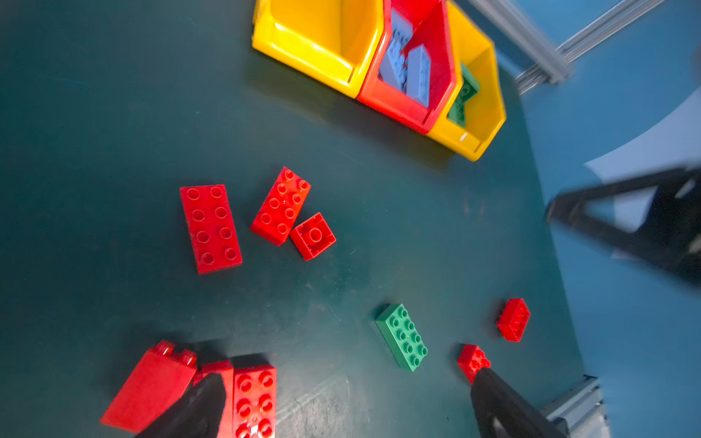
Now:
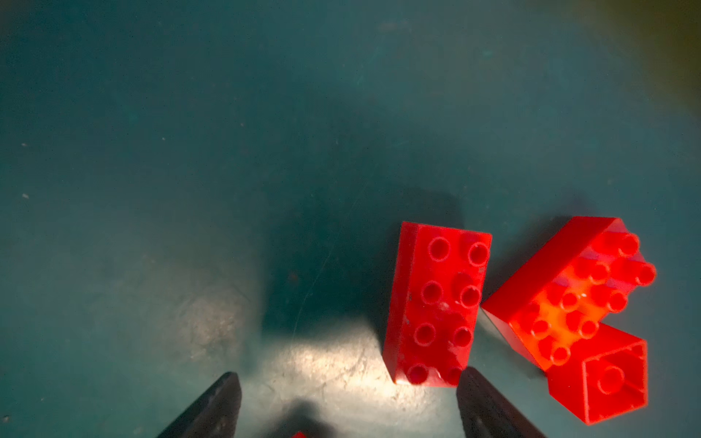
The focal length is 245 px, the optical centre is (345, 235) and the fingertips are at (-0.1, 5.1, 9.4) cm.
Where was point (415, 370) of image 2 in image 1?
[206, 256]
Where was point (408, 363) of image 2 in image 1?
[198, 253]
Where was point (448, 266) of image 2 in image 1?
[202, 201]
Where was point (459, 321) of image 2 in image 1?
[221, 225]
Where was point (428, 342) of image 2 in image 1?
[207, 240]
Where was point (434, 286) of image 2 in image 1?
[197, 211]
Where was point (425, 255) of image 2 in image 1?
[187, 199]
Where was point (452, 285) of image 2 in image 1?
[209, 210]
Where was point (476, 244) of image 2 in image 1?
[212, 188]
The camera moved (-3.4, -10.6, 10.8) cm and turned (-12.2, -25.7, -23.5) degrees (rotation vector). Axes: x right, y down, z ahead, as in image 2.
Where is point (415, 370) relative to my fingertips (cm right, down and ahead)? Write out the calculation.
Match in image 1: (206, 256)
Lens distortion: small
Without the rotation = (206, 256) rotated by (12.2, 25.7, 23.5) degrees = (337, 175)
Parallax in y = 175 − 370 = -195 px
Pixels from centre = 175 − 235 = -60 px
Depth = (focal length × move down − pixels from centre × move ahead) ÷ parallax = (245 × (-10.6) − (-60) × 10.8) ÷ (-195) = (-2597 − (-648)) ÷ (-195) = -1949 ÷ (-195) = 10.0 cm
Right of the camera ≈ 2.9 cm
Down from the camera ≈ 5.1 cm
Offset = (right, down, depth) − fingertips = (2.9, 5.1, 10.0) − (-0.1, 5.1, 9.4) = (3.0, 0.0, 0.6) cm
Between the fingers? maybe
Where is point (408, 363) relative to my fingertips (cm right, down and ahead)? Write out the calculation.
Match in image 1: (198, 253)
Lens distortion: small
Without the rotation = (198, 253) rotated by (12.2, 25.7, 23.5) degrees = (333, 170)
Parallax in y = 170 − 363 = -193 px
Pixels from centre = 170 − 235 = -65 px
Depth = (focal length × move down − pixels from centre × move ahead) ÷ parallax = (245 × (-10.6) − (-65) × 10.8) ÷ (-193) = (-2597 − (-702)) ÷ (-193) = -1895 ÷ (-193) = 9.8 cm
Right of the camera ≈ 2.5 cm
Down from the camera ≈ 4.8 cm
Offset = (right, down, depth) − fingertips = (2.5, 4.8, 9.8) − (-0.1, 5.1, 9.4) = (2.6, -0.3, 0.4) cm
Between the fingers? maybe
